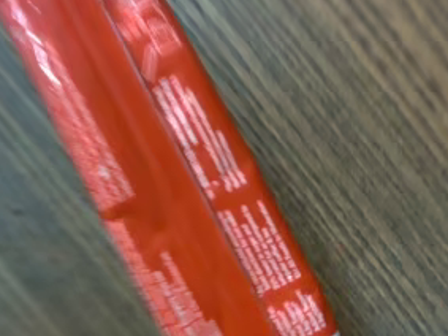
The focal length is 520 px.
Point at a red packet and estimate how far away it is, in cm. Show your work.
Location: (157, 148)
Edges: (116, 243), (257, 171)
Size in the image = √((257 - 116)² + (243 - 171)²) = 158 px
Actual size ≈ 2.9 cm
Depth = focal length × actual size / size in the image = 520 × 2.9 / 158 = 9.5 cm
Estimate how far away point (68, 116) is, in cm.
9.0
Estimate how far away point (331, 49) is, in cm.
10.2
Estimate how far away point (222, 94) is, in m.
0.10
